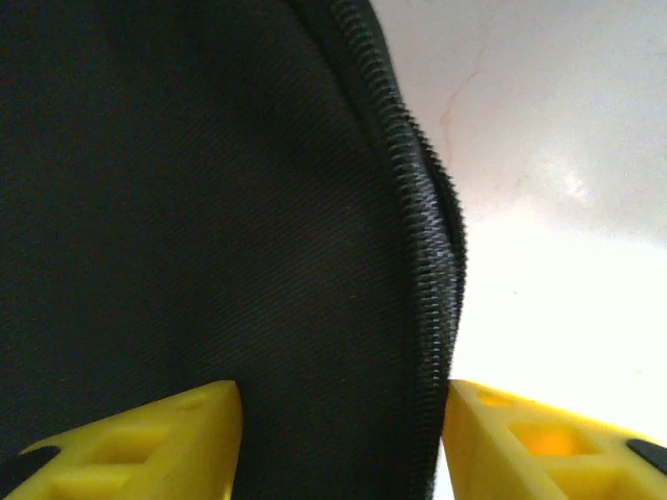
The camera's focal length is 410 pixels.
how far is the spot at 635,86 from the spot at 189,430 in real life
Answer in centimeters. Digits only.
19.9

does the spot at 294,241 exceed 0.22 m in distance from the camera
no

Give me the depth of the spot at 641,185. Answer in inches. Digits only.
6.7

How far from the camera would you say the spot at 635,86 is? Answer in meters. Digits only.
0.163

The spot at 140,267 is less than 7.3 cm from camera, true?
no

